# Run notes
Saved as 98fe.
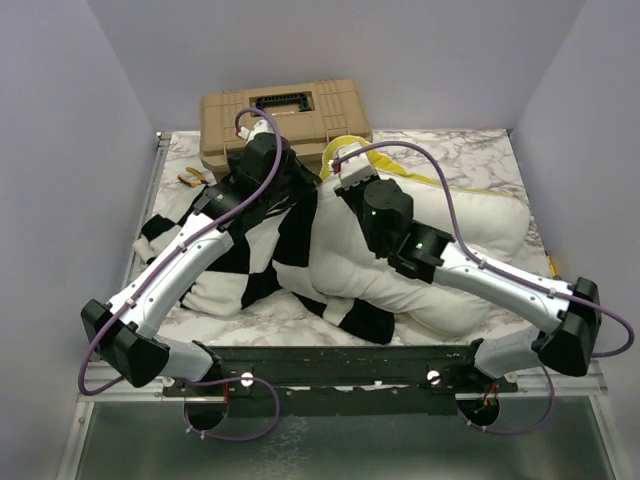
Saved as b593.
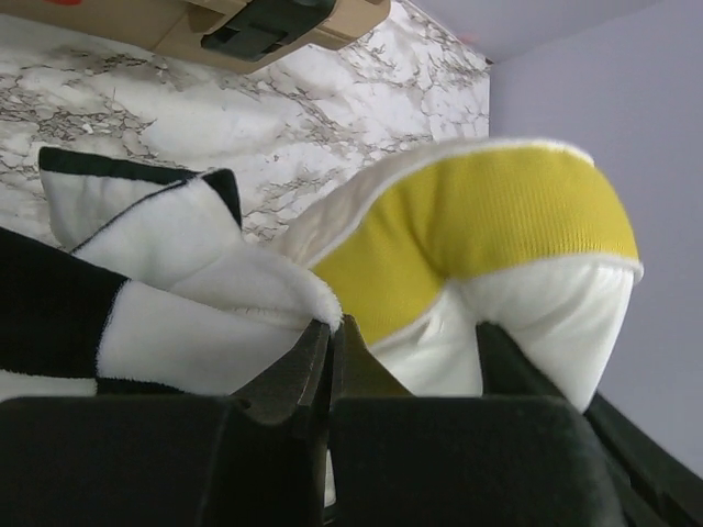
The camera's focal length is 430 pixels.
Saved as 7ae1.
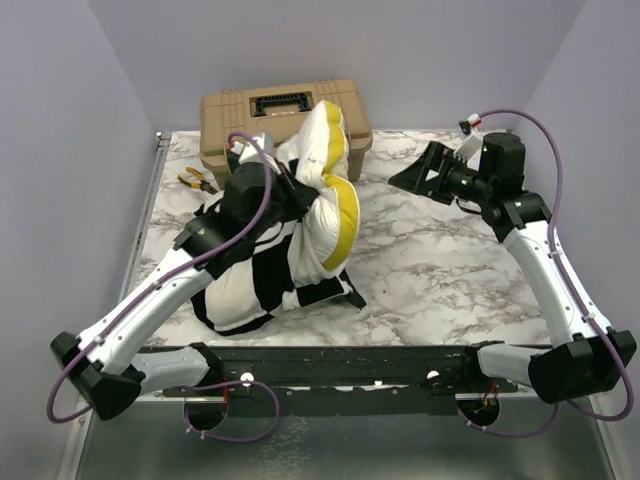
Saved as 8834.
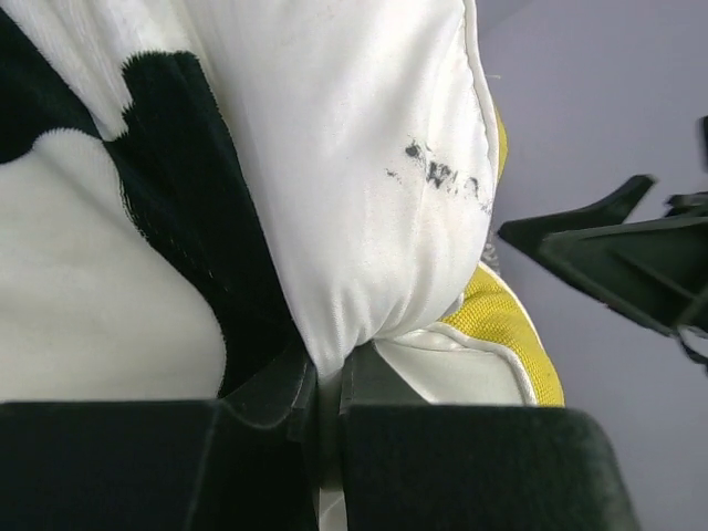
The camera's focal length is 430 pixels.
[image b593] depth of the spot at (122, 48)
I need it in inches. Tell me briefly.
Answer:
Its depth is about 14.8 in.
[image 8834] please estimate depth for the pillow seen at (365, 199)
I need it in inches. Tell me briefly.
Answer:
Estimated at 4.2 in.
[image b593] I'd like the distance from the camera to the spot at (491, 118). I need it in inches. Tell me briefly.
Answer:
It's 32.7 in away.
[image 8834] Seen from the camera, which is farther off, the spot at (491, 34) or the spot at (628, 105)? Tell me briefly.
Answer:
It's the spot at (491, 34).
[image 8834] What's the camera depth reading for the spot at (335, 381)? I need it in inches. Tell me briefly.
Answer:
It's roughly 3.9 in from the lens.
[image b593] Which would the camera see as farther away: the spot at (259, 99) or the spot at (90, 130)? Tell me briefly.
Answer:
Looks like the spot at (259, 99).
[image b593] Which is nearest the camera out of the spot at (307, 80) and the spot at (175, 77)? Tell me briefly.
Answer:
Looks like the spot at (175, 77).
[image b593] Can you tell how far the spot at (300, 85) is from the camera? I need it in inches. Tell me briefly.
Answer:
20.0 in, roughly.
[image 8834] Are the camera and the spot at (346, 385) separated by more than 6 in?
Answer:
no
